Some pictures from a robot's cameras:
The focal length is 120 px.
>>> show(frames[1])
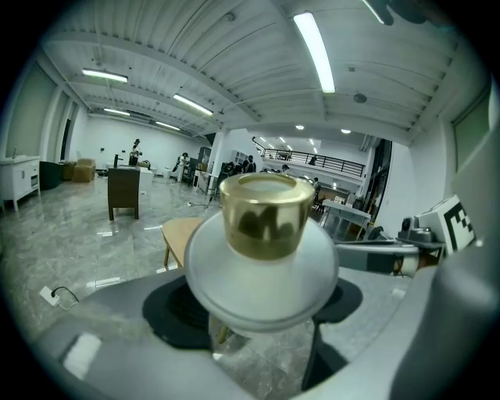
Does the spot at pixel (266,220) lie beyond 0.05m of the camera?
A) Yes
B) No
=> A
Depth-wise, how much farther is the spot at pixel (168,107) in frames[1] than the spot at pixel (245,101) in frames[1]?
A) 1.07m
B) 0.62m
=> B
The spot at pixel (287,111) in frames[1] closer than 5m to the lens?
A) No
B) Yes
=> B
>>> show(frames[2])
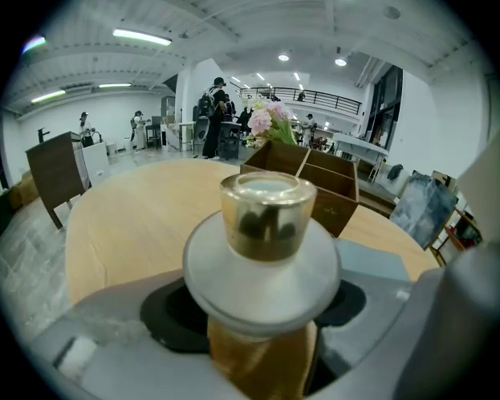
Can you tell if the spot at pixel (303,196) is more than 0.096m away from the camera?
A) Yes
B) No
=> B
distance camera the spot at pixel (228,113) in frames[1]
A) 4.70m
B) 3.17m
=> B
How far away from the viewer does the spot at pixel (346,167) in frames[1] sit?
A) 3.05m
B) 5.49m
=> B
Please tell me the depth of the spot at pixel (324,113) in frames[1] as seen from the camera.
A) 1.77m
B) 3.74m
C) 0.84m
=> A
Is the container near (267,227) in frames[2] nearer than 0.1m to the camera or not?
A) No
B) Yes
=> B
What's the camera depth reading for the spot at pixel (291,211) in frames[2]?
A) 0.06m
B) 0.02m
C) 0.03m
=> A
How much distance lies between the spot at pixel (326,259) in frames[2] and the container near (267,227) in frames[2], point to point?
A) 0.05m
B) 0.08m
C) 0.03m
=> A
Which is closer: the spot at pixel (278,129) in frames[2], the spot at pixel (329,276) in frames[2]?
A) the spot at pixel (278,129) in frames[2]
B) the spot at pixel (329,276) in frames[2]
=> B
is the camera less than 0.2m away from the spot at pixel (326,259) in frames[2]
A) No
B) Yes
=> B
